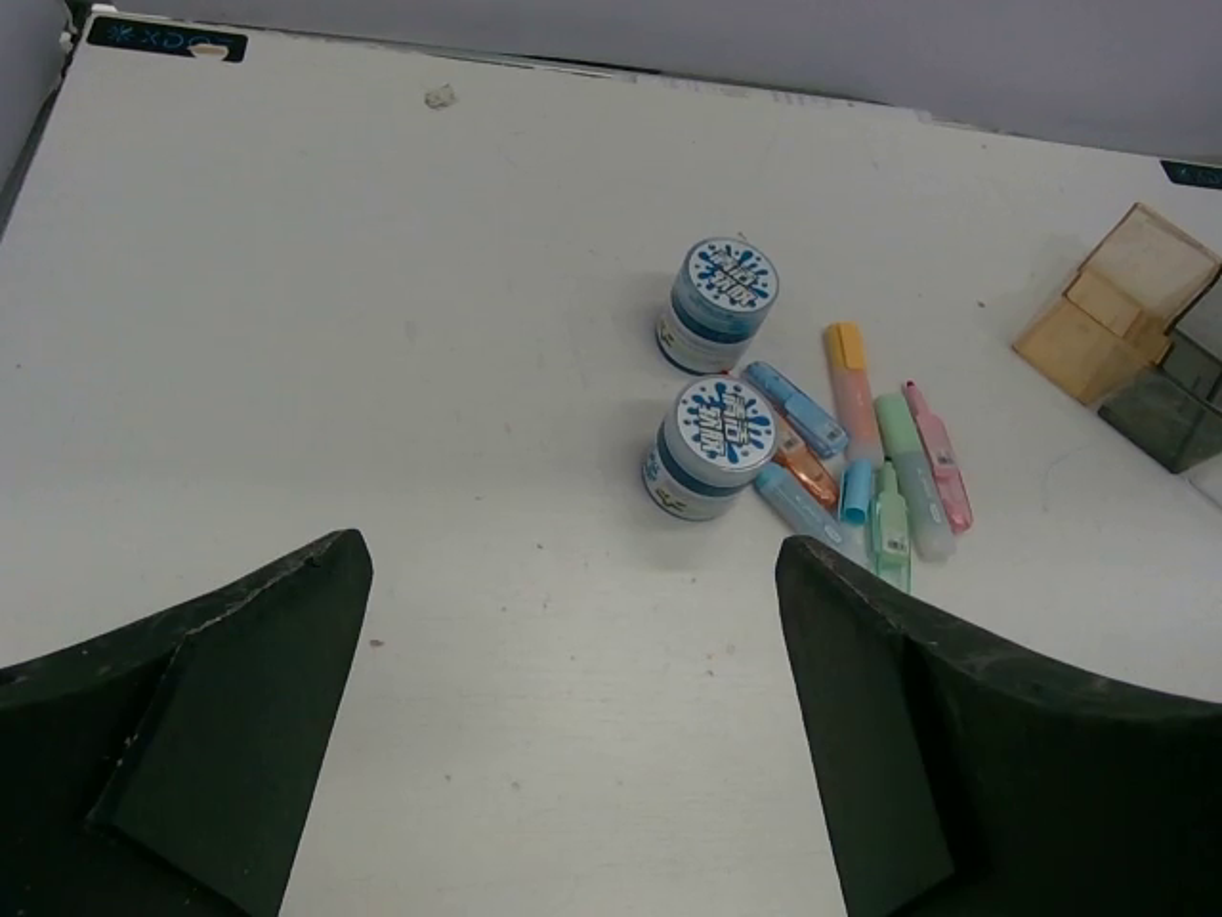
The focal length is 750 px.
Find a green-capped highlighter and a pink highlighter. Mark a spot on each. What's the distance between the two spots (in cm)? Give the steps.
Green-capped highlighter: at (888, 514), depth: about 48.9 cm
Pink highlighter: at (936, 440), depth: about 52.3 cm
Difference across the image: about 6.8 cm
Depth difference = 52.3 - 48.9 = 3.4 cm
Total distance = sqrt(difference across the image^2 + depth difference^2) = sqrt(6.8^2 + 3.4^2) = 7.6 cm
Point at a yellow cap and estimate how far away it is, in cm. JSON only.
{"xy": [846, 352], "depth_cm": 53.9}
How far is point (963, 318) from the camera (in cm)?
59.7
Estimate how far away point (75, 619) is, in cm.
38.0
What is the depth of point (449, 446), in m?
0.464
